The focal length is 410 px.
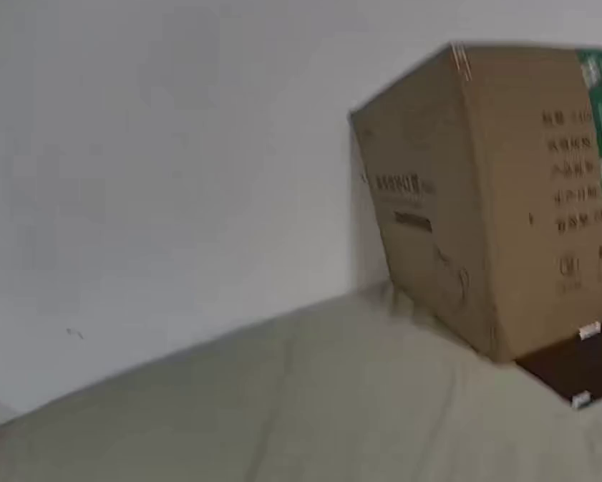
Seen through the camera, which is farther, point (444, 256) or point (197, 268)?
point (197, 268)

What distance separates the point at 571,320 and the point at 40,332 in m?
1.328

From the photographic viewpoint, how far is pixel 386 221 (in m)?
1.017

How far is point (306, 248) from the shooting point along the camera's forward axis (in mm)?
1115

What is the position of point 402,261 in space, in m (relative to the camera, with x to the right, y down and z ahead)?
(0.244, 0.044, 0.967)

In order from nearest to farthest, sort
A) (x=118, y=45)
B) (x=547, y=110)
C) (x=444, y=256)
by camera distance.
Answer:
(x=547, y=110) → (x=444, y=256) → (x=118, y=45)

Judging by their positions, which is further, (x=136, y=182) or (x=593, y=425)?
(x=136, y=182)

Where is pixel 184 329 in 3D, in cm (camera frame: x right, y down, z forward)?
(-33.2, 23.3, 110.5)

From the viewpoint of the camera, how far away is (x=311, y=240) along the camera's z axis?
1.115m

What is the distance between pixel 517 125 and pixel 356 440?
492 millimetres

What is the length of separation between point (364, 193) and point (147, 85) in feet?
2.125

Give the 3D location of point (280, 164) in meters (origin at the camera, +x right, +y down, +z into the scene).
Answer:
(-0.056, -0.203, 1.078)

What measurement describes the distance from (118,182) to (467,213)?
2.836 feet

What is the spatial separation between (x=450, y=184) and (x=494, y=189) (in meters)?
0.094

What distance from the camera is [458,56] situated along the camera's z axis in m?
0.500

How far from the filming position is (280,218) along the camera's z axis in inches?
43.20

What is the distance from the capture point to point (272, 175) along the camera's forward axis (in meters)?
1.079

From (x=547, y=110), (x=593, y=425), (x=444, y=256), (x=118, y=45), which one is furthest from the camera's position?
(x=118, y=45)

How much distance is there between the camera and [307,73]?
1.051 meters

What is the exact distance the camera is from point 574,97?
0.514m

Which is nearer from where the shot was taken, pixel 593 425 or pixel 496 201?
pixel 593 425

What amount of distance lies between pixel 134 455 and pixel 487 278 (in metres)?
0.659

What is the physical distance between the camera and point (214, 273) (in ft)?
3.596
